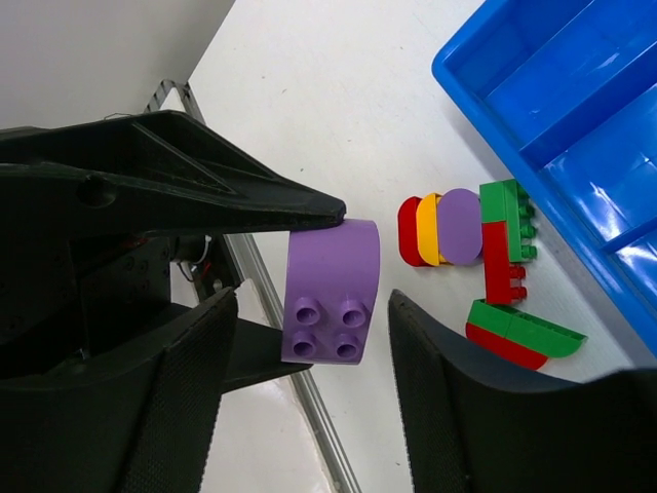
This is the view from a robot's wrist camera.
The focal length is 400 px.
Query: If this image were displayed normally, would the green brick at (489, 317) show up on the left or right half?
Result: right
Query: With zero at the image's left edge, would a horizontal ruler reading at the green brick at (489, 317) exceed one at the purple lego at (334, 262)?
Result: yes
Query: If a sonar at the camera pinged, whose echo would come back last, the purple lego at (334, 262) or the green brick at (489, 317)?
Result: the green brick
